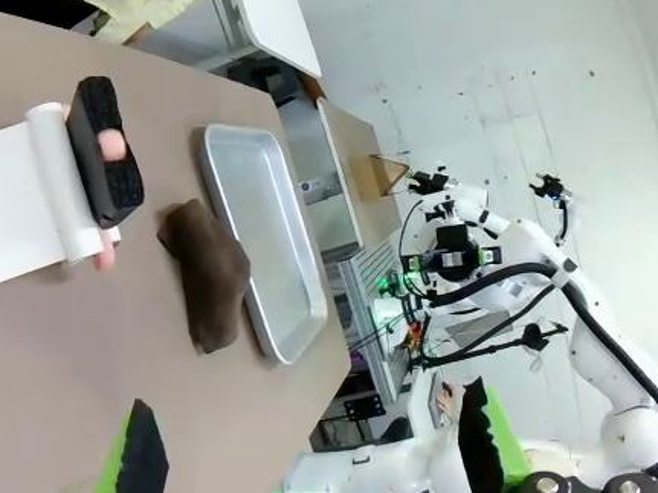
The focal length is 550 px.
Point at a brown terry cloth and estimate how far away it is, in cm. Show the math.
Location: (216, 266)
Edges: (188, 202), (233, 340)
Span in pixels = sqrt((233 - 188)^2 + (340 - 202)^2) = 145 px
Real span ≈ 16.5 cm
Depth = focal length * real span / span in pixels = 550 * 16.5 / 145 = 62.6 cm
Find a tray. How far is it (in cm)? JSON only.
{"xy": [241, 162], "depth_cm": 86.8}
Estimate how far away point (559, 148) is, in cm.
343.4
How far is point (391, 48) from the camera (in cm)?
362.9
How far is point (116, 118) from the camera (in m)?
0.304
